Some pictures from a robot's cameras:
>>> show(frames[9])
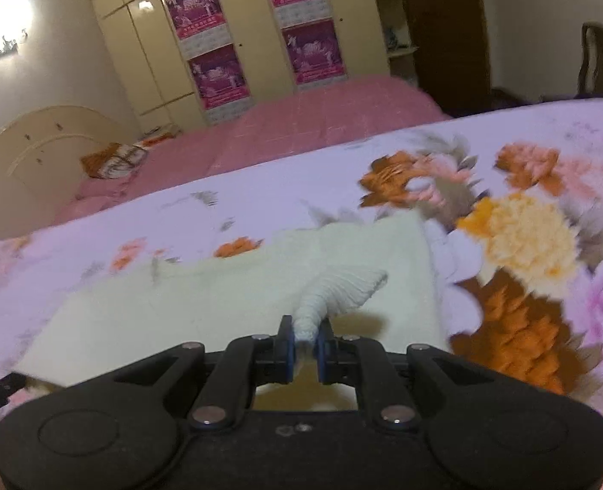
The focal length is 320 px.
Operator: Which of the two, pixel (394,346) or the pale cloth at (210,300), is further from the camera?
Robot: The pale cloth at (210,300)
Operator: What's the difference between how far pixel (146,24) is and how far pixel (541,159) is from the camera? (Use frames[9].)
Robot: 156 centimeters
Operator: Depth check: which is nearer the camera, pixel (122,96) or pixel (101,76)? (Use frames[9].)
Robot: Pixel (101,76)
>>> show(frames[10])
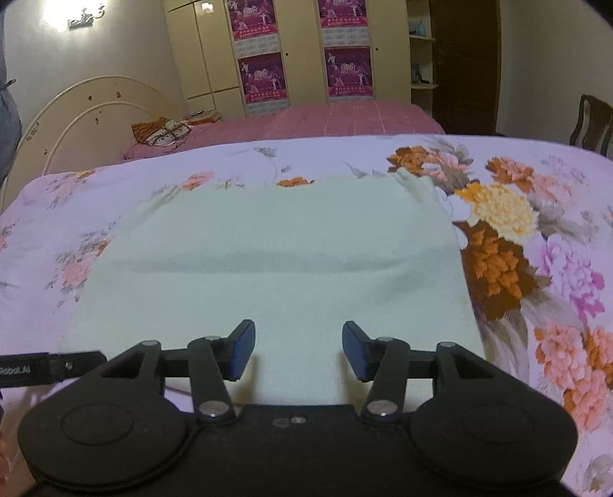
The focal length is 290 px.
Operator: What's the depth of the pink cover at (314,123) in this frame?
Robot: 145 centimeters
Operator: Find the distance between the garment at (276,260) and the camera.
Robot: 25 centimeters
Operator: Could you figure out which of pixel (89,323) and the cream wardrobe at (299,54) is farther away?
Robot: The cream wardrobe at (299,54)
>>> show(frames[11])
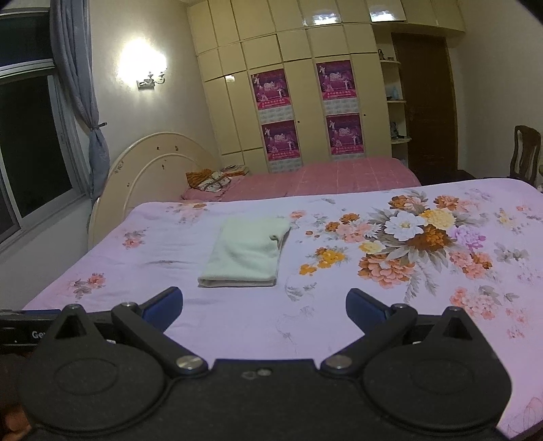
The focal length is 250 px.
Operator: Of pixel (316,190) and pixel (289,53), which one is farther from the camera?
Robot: Pixel (289,53)
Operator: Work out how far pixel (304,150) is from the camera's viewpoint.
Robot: 285 centimeters
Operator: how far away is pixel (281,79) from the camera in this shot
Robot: 250 centimeters
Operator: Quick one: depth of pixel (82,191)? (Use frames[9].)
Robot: 153 centimeters
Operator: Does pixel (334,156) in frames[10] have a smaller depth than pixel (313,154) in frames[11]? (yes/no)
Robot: Yes
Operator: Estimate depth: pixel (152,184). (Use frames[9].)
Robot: 145 centimeters
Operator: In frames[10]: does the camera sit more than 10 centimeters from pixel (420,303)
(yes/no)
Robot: Yes
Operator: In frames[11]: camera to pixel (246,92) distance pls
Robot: 263 centimeters
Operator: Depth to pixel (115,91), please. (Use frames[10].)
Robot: 134 centimeters
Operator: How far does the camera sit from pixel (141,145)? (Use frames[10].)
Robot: 160 centimeters
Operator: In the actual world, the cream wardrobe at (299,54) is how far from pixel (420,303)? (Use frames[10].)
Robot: 254 centimeters
